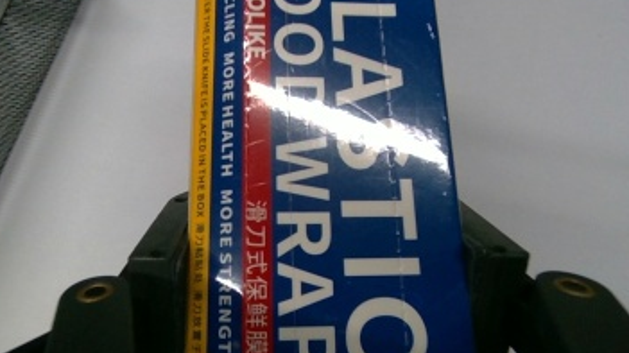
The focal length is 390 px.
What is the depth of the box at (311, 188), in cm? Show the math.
Actual size ≈ 5.4 cm
Opposite edges: (190, 188), (454, 188)
Apparent size = 454 - 190 = 264 px
Depth = focal length · actual size / apparent size = 390 · 5.4 / 264 = 8.0 cm
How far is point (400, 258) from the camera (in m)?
0.07
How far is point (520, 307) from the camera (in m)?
0.07
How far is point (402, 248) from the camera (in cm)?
7.6
